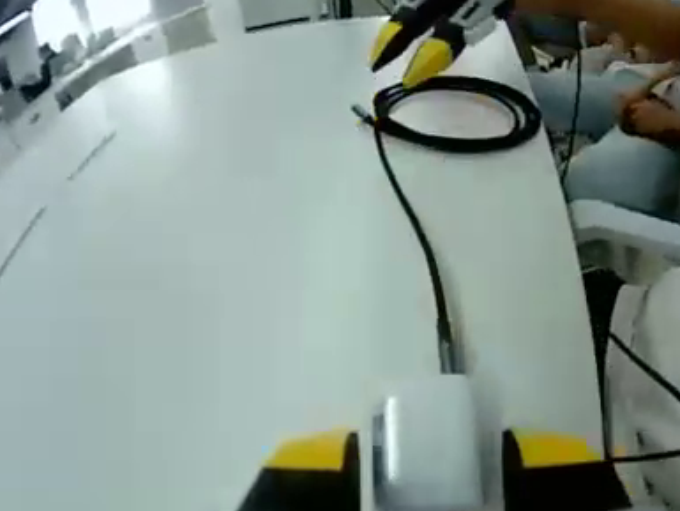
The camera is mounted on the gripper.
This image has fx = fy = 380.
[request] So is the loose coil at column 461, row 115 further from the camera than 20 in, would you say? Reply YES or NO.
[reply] NO
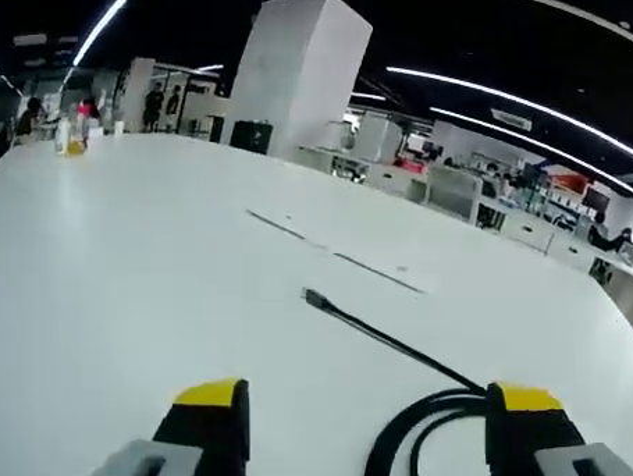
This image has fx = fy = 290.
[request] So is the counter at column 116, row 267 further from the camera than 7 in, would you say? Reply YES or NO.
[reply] YES
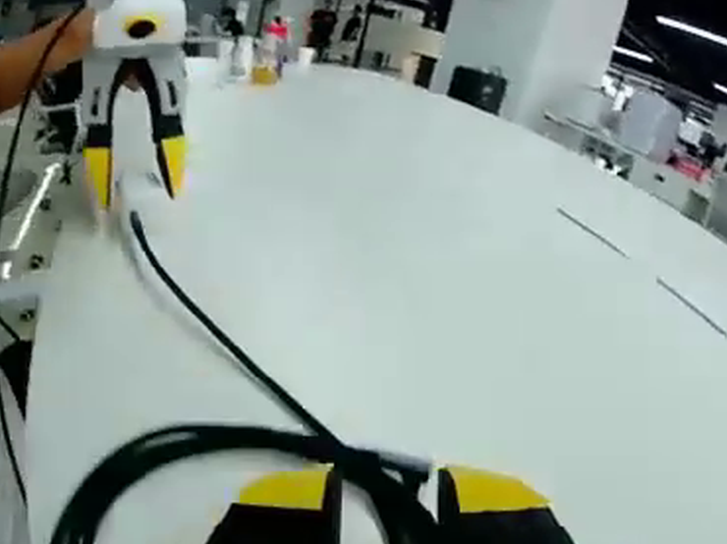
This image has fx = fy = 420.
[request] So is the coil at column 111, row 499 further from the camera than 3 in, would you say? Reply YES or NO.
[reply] YES
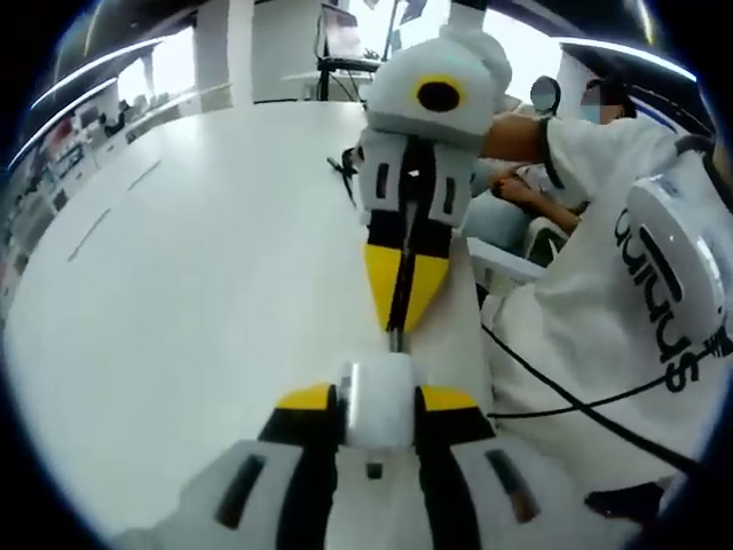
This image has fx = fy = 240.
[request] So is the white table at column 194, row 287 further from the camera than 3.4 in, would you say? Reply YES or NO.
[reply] YES
